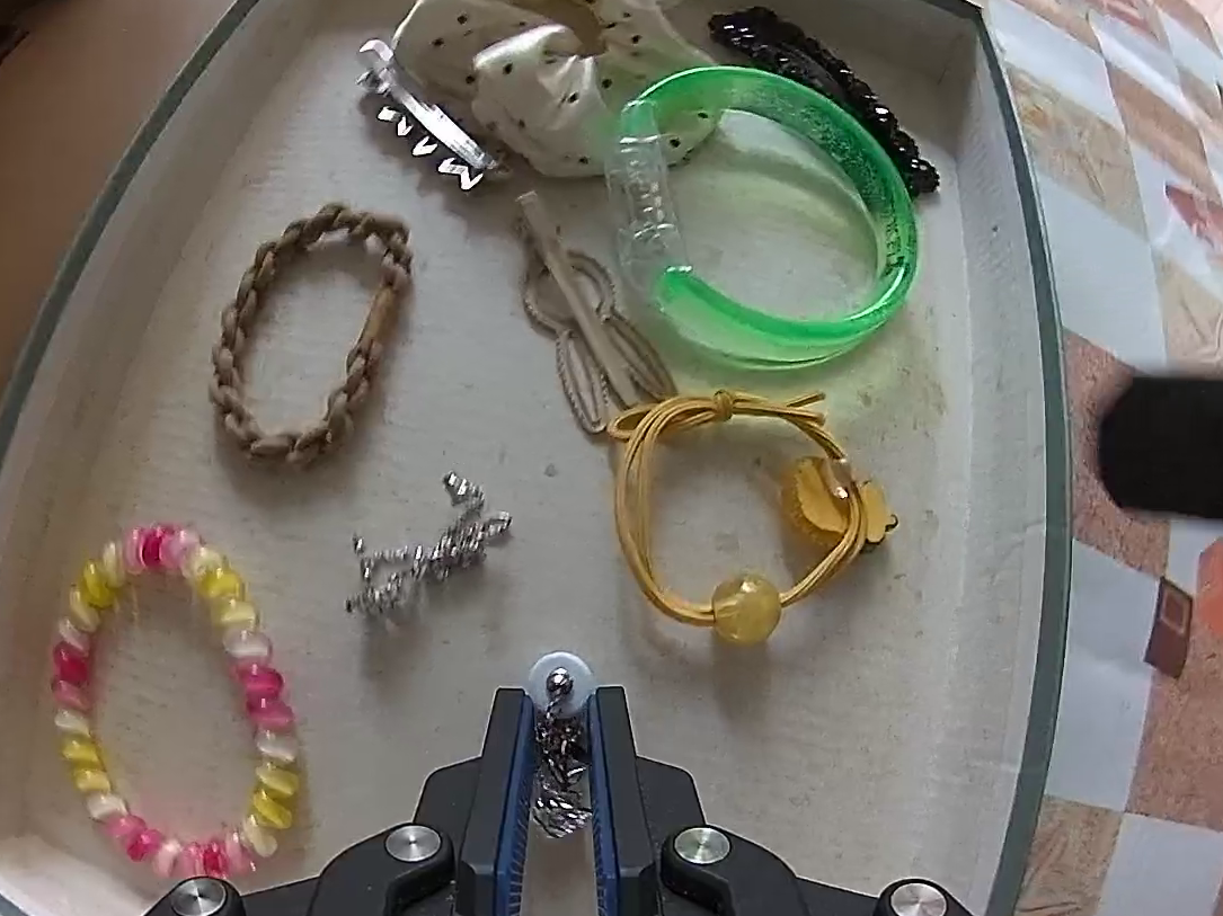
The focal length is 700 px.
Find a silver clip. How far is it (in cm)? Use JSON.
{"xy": [433, 556], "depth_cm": 13.2}
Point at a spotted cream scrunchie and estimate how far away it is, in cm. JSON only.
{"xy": [546, 20], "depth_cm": 14.3}
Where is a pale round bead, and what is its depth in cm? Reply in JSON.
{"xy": [559, 677], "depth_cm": 12.8}
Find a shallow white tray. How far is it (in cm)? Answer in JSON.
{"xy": [996, 460], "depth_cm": 13.4}
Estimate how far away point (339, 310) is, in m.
0.14
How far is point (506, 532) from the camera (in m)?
0.14
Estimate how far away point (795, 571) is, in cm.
13.7
